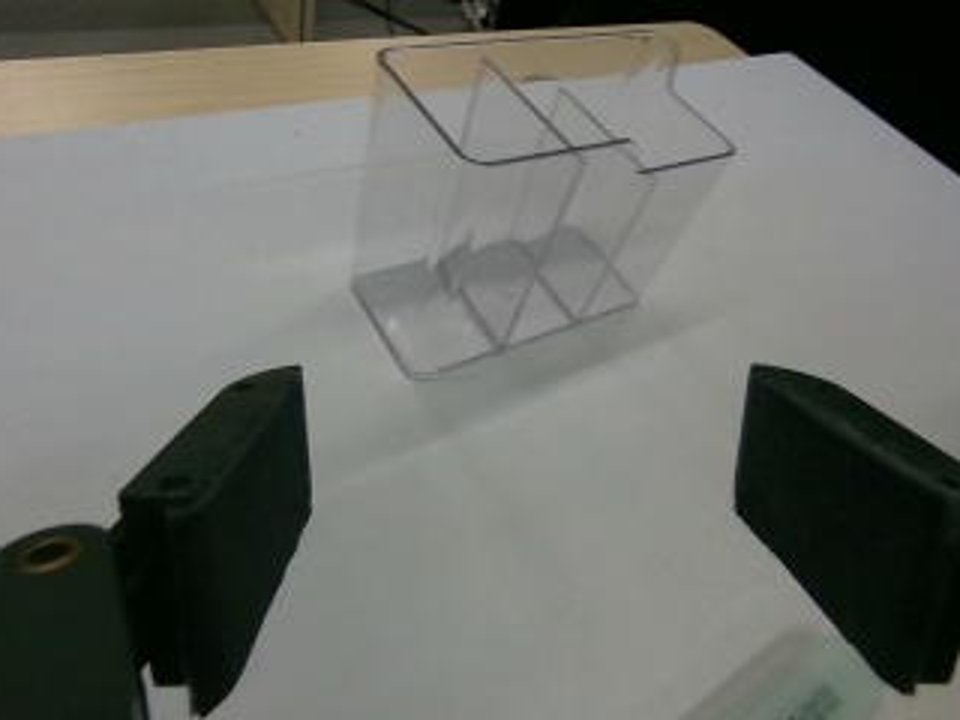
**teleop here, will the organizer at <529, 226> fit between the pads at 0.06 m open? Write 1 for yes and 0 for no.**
0

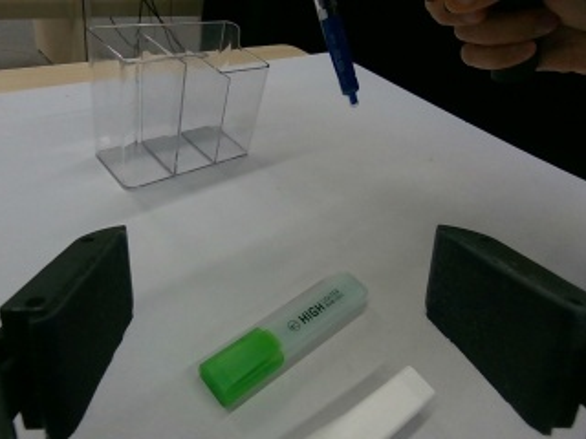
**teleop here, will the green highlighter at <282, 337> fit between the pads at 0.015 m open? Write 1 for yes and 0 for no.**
0

